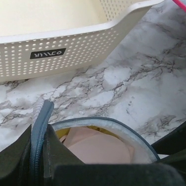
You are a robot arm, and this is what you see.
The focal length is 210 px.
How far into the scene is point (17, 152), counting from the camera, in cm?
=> around 8.6 cm
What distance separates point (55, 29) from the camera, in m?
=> around 0.476 m
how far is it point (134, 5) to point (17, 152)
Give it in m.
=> around 0.270 m
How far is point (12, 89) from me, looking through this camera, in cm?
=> around 40.1 cm
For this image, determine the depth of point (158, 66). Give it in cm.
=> around 53.8 cm
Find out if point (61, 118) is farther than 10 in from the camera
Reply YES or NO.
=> YES
